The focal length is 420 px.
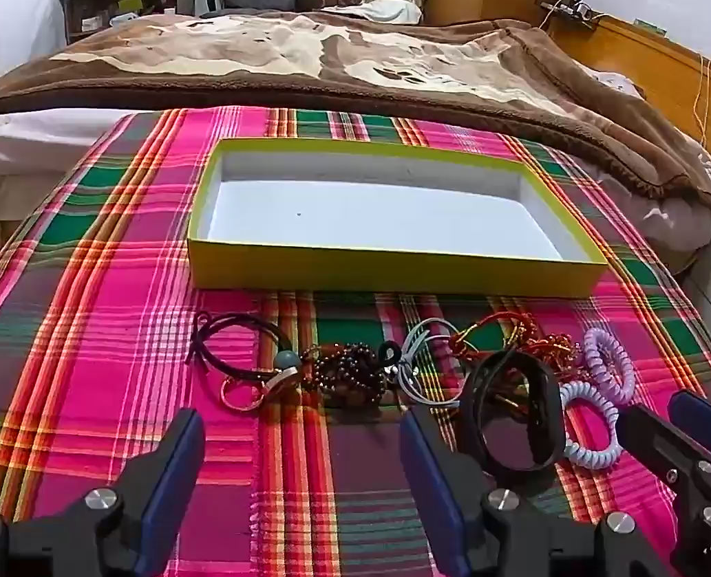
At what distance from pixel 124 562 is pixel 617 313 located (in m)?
0.33

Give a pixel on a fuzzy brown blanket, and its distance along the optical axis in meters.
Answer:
[306,61], 0.906 meters

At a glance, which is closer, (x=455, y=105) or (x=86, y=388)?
(x=86, y=388)

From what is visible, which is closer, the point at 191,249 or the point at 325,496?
the point at 325,496

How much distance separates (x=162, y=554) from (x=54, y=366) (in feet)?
0.52

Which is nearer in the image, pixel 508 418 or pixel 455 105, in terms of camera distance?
pixel 508 418

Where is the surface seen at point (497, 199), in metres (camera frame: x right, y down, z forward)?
(0.133, -0.082, 0.374)

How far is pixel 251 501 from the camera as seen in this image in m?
0.15

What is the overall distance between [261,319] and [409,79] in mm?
916

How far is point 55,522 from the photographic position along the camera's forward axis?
0.06 metres

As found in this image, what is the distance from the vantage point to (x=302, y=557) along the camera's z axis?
0.14 m

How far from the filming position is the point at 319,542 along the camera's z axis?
0.14 m

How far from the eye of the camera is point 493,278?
257 mm

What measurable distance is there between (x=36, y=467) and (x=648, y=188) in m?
0.96

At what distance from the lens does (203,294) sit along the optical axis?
9.10 inches

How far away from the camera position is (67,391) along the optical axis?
16.6 cm

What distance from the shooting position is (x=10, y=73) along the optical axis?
0.58m

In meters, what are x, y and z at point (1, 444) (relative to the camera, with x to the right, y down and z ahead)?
(-0.162, 0.072, 0.135)

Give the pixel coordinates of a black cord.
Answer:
(231,342)
